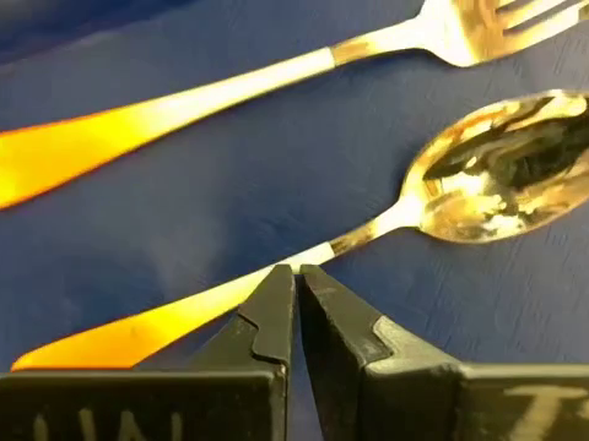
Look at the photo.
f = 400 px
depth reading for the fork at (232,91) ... 12.2 centimeters.
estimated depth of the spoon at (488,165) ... 12.2 centimeters.
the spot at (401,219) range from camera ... 12.6 centimeters.
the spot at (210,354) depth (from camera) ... 6.0 centimeters.
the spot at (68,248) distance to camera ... 12.0 centimeters.
